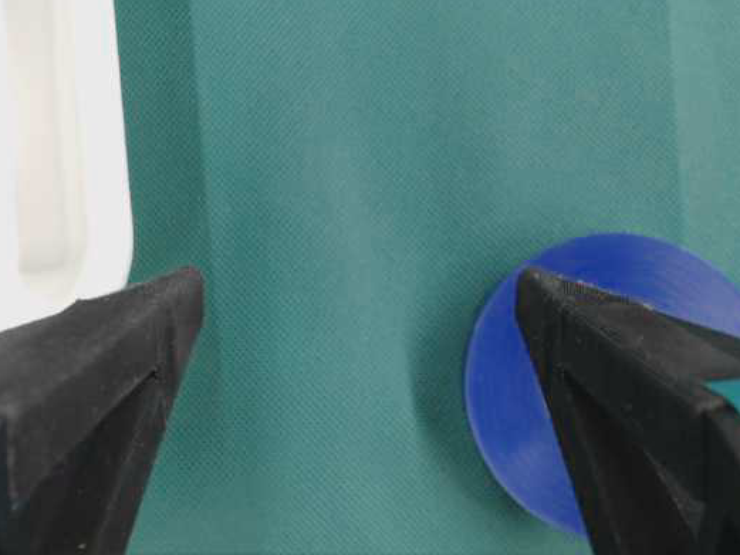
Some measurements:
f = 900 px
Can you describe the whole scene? A camera looks down on a green, cloth-like surface, with two dark gripper fingers reaching in from the lower corners. A white object with rounded corners and a recessed middle is partly in view at the upper left. A round, deep blue object sits at the lower right, partly hidden by the right finger.
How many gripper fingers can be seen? Two gripper fingers.
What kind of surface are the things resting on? They are resting on a green, finely textured surface that looks like cloth.
Please tell me whether pixel (431,487) or pixel (83,31) is farther from the camera. pixel (431,487)
Estimate the extra distance from the camera to pixel (361,382) compared with pixel (533,356). Use cm. No need to be exact. Digits only. 7
What is the depth value of the spot at (510,388)? Use cm. No need to be exact. Digits only. 21
Distance of pixel (328,210) from the lens? Use cm. No need to be exact. Digits only. 24
